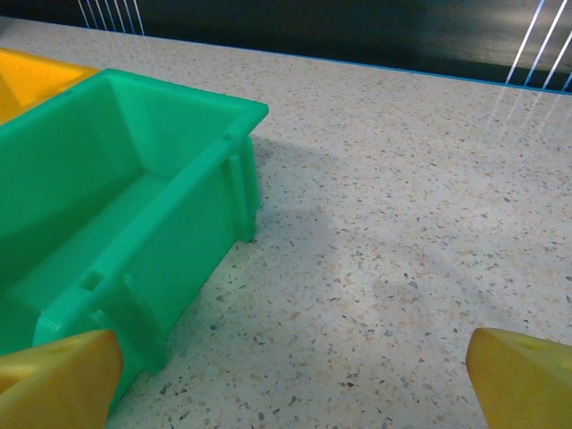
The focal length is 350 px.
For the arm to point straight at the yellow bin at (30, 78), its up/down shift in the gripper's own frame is 5.2 cm up.
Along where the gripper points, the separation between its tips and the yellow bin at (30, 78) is 20.2 cm.
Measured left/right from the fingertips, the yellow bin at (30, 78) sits 18.9 cm to the left.
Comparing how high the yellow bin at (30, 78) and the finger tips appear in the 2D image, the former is higher.
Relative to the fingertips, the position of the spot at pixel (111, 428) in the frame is lower.
